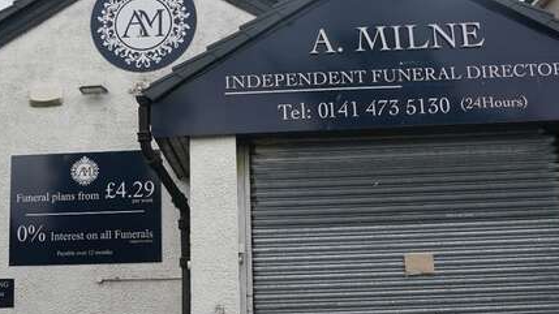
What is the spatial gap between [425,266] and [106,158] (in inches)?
154

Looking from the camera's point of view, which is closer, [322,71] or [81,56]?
[322,71]

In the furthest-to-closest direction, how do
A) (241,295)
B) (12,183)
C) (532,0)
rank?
(532,0)
(12,183)
(241,295)

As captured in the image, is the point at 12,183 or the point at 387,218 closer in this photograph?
the point at 387,218

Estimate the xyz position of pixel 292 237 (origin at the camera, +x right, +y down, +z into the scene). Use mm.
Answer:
(107, 691, 5599)

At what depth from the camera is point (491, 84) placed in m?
5.70

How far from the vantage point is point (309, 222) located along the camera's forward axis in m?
5.64

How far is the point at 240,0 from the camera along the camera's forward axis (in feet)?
26.6

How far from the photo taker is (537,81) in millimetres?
5716

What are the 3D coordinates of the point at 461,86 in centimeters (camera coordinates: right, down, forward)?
(150, -57, 568)

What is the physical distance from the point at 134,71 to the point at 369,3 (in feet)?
10.6

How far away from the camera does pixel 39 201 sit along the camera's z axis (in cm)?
740

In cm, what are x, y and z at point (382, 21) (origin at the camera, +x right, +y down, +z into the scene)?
(87, -116, 586)

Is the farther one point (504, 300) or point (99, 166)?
point (99, 166)

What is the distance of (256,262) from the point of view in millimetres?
5520

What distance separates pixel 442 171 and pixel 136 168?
3.50 metres

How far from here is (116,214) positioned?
7373 mm

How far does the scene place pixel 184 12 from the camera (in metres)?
8.13

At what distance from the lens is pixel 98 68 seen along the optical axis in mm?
7918

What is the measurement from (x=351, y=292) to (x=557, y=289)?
1.71 meters

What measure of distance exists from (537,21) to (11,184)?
573 cm

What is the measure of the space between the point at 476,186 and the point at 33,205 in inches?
190

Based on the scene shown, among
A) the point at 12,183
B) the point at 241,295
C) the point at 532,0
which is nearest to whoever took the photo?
the point at 241,295
